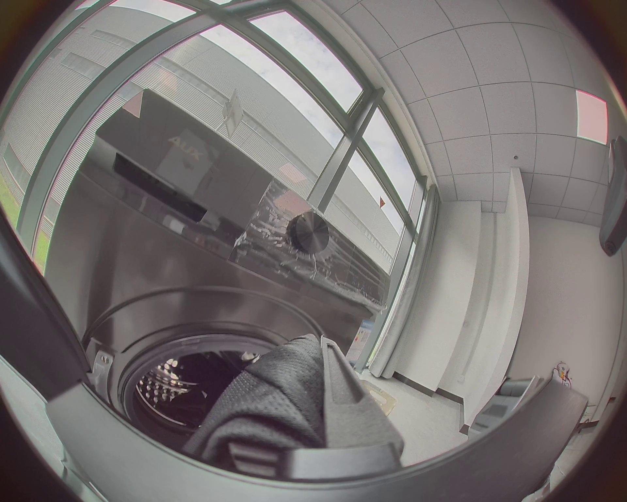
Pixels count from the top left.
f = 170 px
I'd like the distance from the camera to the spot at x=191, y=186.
0.14 m.
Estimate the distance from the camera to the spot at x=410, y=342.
1.91 m.
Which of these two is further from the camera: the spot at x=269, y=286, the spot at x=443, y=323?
The spot at x=443, y=323.
